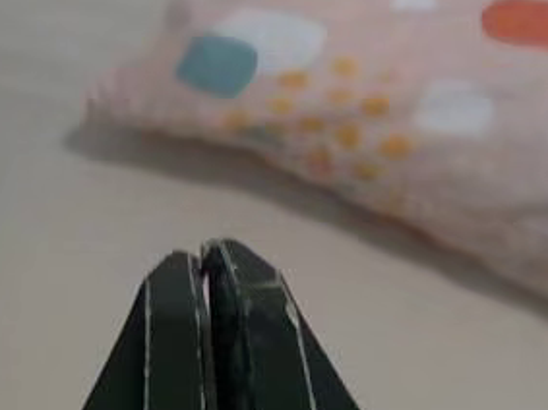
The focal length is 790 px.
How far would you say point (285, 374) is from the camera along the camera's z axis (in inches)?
3.10

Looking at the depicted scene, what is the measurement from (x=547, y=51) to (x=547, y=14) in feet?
0.102

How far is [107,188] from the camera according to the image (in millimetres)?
549

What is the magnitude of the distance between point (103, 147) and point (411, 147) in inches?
9.13

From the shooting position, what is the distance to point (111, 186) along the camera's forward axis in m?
0.551

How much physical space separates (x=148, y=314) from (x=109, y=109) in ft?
1.488

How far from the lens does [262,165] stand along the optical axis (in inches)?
22.35

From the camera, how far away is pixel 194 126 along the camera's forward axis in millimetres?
505

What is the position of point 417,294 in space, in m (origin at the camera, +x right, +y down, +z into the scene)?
(0.085, 0.054, 0.504)

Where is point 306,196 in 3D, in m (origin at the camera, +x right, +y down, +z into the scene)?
(0.021, -0.006, 0.548)

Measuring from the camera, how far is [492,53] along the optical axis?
47.2 cm

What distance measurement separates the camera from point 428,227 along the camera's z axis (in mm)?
490

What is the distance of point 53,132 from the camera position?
59.1 cm

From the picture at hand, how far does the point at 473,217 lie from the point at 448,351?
7.9cm

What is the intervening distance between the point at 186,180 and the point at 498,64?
0.214 meters

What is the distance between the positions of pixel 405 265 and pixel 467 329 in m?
0.054

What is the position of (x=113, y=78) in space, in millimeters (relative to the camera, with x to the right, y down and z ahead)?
(-109, -87, 531)

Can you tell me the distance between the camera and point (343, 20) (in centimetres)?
49.4
